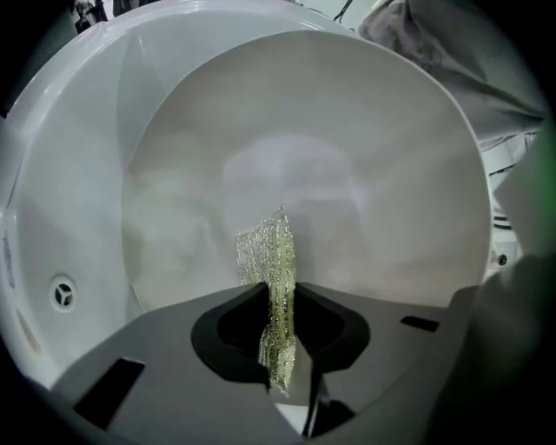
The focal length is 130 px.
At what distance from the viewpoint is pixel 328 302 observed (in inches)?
2.49
